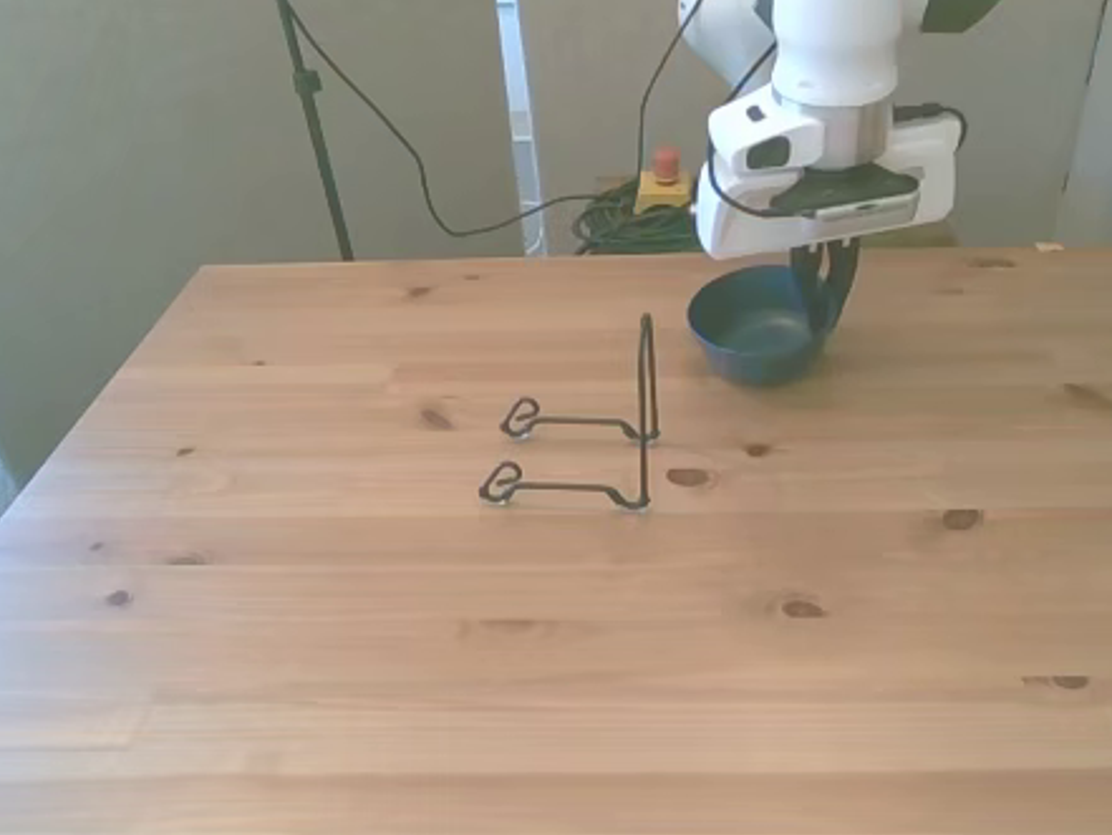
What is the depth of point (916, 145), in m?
0.719
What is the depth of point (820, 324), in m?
0.813
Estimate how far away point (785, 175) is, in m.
0.699
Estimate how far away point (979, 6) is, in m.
0.695
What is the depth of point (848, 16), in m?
0.620
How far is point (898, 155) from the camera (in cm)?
72.0
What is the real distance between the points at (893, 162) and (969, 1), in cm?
12.0
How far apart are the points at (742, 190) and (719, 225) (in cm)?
3.2
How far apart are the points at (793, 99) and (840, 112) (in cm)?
3.4
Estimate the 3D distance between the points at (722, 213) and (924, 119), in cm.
16.5
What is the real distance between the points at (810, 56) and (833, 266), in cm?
19.0
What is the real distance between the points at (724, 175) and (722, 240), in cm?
5.3
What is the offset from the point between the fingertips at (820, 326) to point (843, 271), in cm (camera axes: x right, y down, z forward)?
1.0, -4.4, -4.5
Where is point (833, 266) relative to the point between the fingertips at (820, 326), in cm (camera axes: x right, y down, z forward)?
0.1, -4.8, -5.1
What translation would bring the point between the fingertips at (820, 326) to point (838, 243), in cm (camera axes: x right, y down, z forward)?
0.2, -6.4, -6.3
